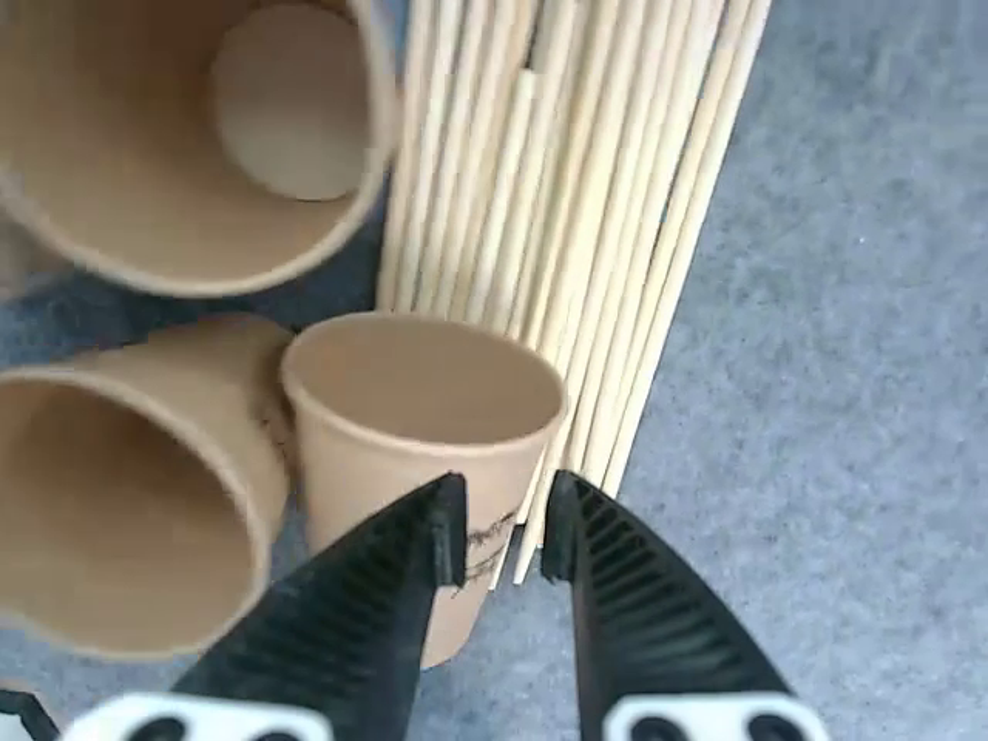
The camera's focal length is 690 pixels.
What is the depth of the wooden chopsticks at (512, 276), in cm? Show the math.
Physical size ~ 9.3 cm
Endpoints: (381, 262), (679, 296)
Apparent size = sqrt((679 - 381)**2 + (296 - 262)**2) = 300 px
Depth = focal length * physical size / apparent size = 690 * 9.3 / 300 = 21.4 cm
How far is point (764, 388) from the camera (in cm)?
23.4
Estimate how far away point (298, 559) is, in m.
0.255
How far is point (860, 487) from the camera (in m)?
0.247
